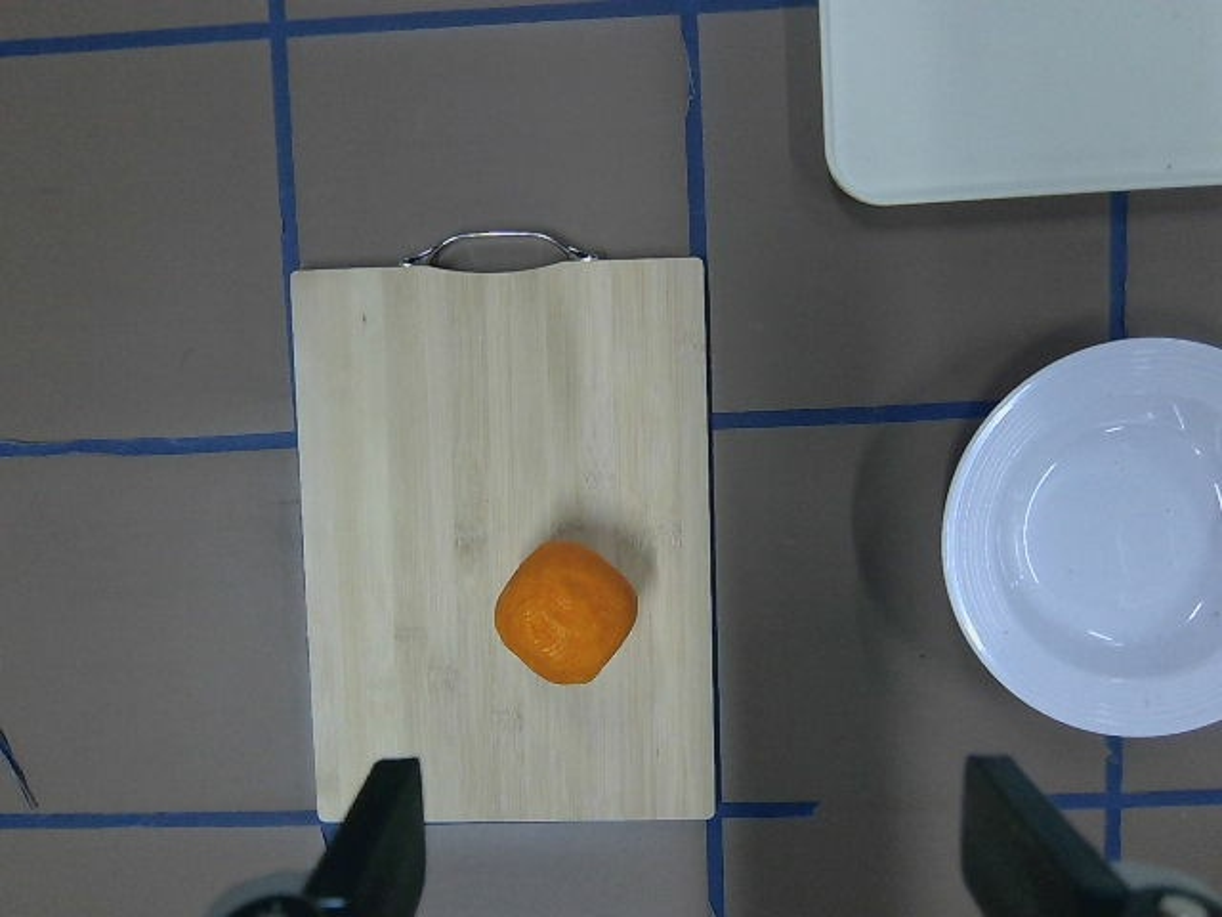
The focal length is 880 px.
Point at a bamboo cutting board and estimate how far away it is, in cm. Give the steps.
Position in the image: (489, 415)
Edge pixels: (497, 273), (511, 818)
Size in pixels = √((511 − 497)² + (818 − 273)²) = 545 px
Real size ≈ 32.8 cm
Depth = focal length × real size / size in pixels = 880 × 32.8 / 545 = 53.0 cm
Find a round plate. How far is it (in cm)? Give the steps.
Position in the image: (1083, 505)
Edge pixels: (1081, 352), (1081, 726)
Size in pixels = 726 − 352 = 374 px
Real size ≈ 21.2 cm
Depth = focal length × real size / size in pixels = 880 × 21.2 / 374 = 49.9 cm
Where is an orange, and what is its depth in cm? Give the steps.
Position in the image: (566, 610)
Edge pixels: (525, 662), (606, 560)
Size in pixels = √((606 − 525)² + (662 − 560)²) = 130 px
Real size ≈ 7.0 cm
Depth = focal length × real size / size in pixels = 880 × 7.0 / 130 = 47.4 cm
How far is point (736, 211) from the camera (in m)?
0.513
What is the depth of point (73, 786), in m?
0.556
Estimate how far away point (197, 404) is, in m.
0.534
